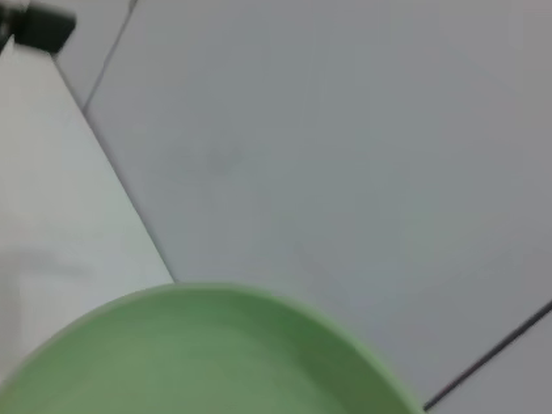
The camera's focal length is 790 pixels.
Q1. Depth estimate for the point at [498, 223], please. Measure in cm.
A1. Approximately 43.2 centimetres.

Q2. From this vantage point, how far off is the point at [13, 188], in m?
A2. It's about 0.624 metres away.

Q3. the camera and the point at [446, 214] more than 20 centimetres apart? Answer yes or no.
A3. yes

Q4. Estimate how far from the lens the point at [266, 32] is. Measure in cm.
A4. I'd say 54.3 centimetres.

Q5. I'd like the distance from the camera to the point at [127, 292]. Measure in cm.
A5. 60.8 centimetres.

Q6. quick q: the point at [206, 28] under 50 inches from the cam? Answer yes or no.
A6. yes

